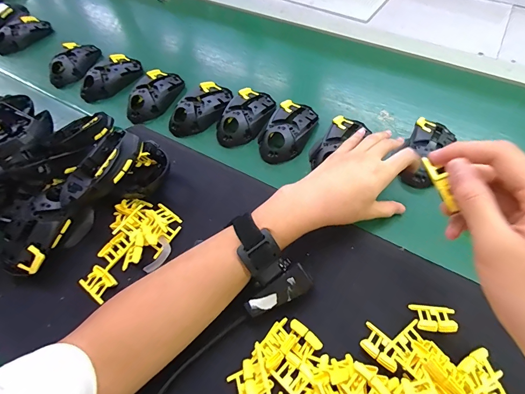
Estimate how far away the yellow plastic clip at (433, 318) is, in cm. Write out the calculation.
Edges: (407, 307), (455, 312)
True span ≈ 4.7 cm
Span in the image = √((455 - 407)² + (312 - 307)²) = 48 px
Focal length ≈ 320 px
Distance = focal length · true span / span in the image = 320 · 4.7 / 48 = 31.3 cm
